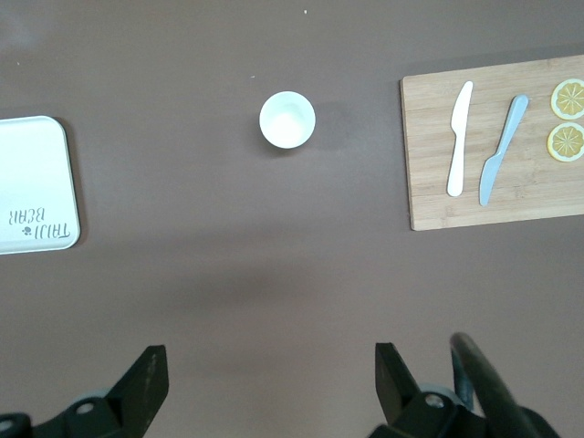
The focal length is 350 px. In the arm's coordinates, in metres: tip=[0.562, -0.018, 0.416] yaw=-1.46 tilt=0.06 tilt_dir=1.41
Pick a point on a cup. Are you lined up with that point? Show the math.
Cup: at (286, 114)
Where the gripper would land: (301, 231)
Offset right in the picture ≈ -0.020 m
Offset up in the picture ≈ 0.185 m
Picture right, in the arm's axes = (cos(yaw), sin(yaw)) = (cos(-1.46), sin(-1.46)) = (0.111, -0.994)
Picture up, in the arm's axes = (-sin(yaw), cos(yaw)) = (0.994, 0.111)
Move = offset right × picture right + offset up × picture up = -0.020 × (0.111, -0.994) + 0.185 × (0.994, 0.111) = (0.182, 0.040) m
New position = tip + move = (0.562, -0.018) + (0.182, 0.040) = (0.744, 0.022) m
Length of the move = √(0.182² + 0.040²) = 0.186 m
Lined up (within 0.02 m)? 0.186 ≥ 0.02, so no
